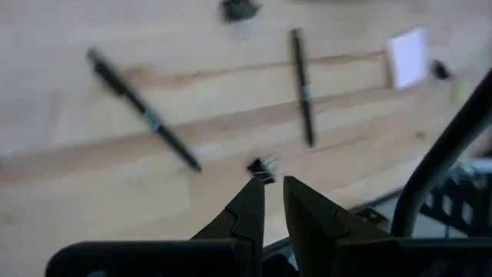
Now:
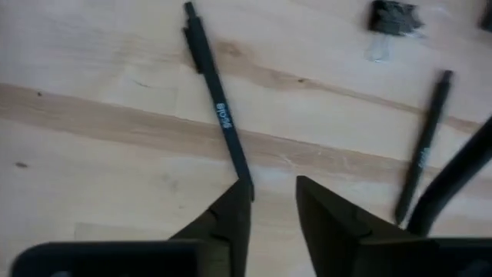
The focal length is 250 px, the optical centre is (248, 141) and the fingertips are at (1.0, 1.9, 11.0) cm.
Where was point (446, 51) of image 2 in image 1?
[286, 18]
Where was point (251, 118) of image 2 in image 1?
[174, 113]
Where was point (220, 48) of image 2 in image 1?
[129, 73]
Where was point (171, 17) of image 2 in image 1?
[80, 65]
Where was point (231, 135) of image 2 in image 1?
[163, 131]
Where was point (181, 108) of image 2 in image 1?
[117, 126]
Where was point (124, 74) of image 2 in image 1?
[63, 117]
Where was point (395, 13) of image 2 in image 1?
[239, 4]
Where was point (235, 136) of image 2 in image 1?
[167, 131]
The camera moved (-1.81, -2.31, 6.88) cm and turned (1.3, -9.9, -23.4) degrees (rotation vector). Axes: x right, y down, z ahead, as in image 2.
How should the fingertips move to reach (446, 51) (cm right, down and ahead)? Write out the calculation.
In image 1: (286, 18)
Lens distortion: small
Corrected for the turn = (286, 18) rotated by (-1.3, 9.9, 23.4) degrees = (378, 53)
Parallax in x = 378 − 446 = -68 px
Pixels from centre = 378 − 248 = 130 px
Depth = (focal length × move right − pixels from centre × move ahead) ÷ parallax = (250 × (-1.81) − 130 × 6.88) ÷ (-68) = (-452.5 − 894.4) ÷ (-68) = -1346.9 ÷ (-68) = 19.8 cm
Right of the camera ≈ 15.9 cm
Down from the camera ≈ -7.2 cm
From the fingertips = (right, down, depth) − fingertips = (15.9, -7.2, 19.8) − (1.0, 1.9, 11.0) = (14.9, -9.1, 8.8) cm
Is that point where the fingertips would close? no
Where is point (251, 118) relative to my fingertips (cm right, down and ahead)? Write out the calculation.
In image 1: (174, 113)
Lens distortion: small
Corrected for the turn = (174, 113) rotated by (-1.3, 9.9, 23.4) degrees = (233, 102)
Parallax in x = 233 − 251 = -18 px
Pixels from centre = 233 − 248 = -15 px
Depth = (focal length × move right − pixels from centre × move ahead) ÷ parallax = (250 × (-1.81) − (-15) × 6.88) ÷ (-18) = (-452.5 − (-103.2)) ÷ (-18) = -349.3 ÷ (-18) = 19.4 cm
Right of the camera = (x − centre x) × depth ÷ focal length = (251 − 248) × 19.4 ÷ 250 = 0.2 cm
Down from the camera = (y − centre y) × depth ÷ focal length = (118 − 141) × 19.4 ÷ 250 = -1.8 cm
From the fingertips = (right, down, depth) − fingertips = (0.2, -1.8, 19.4) − (1.0, 1.9, 11.0) = (-0.8, -3.7, 8.4) cm
Is that point where the fingertips would close? no
